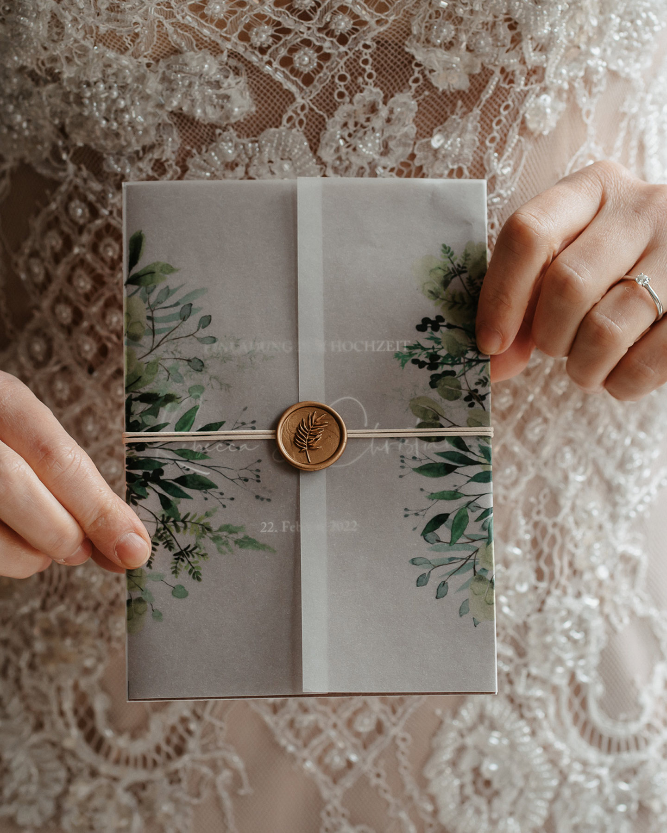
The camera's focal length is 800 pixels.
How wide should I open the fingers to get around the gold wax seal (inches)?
around 1.0 inches

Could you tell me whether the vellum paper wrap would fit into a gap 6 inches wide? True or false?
true

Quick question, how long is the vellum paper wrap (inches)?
around 7.0 inches

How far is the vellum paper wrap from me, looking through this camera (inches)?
around 11.0 inches

